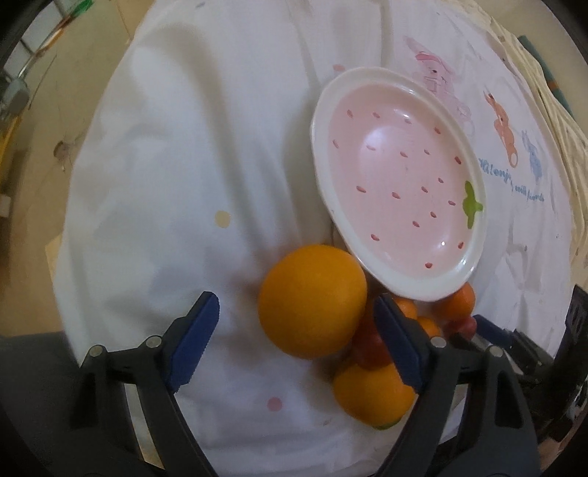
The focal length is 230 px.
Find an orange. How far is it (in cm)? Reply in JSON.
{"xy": [311, 302], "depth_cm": 9.5}
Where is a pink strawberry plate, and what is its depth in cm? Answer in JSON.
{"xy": [399, 176], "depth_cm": 17.3}
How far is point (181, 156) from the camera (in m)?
0.11
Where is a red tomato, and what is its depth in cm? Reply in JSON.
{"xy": [466, 327], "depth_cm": 15.5}
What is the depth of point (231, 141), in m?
0.12
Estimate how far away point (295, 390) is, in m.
0.13
